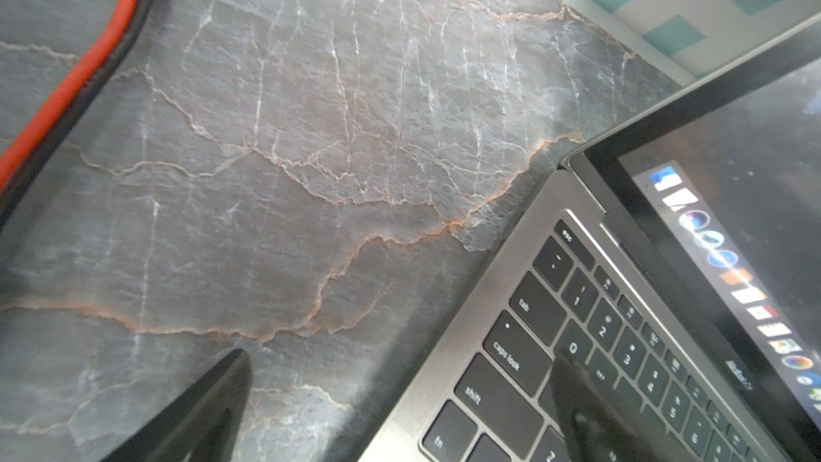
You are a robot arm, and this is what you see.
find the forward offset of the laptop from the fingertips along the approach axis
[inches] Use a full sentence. The along-axis distance from the fingertips to the laptop works out to 2.2 inches.
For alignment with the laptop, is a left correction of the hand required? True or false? false
